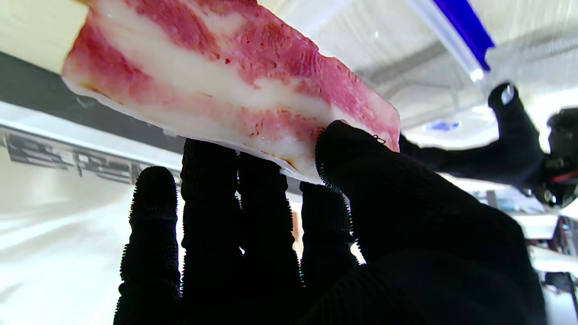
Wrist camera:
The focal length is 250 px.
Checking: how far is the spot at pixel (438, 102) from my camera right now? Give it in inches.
15 in

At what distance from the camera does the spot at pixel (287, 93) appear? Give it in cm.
10 cm

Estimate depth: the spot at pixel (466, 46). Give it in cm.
20 cm

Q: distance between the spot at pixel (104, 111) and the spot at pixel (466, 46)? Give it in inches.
19 in

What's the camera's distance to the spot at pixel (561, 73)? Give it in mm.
293 mm

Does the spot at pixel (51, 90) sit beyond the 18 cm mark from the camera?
yes

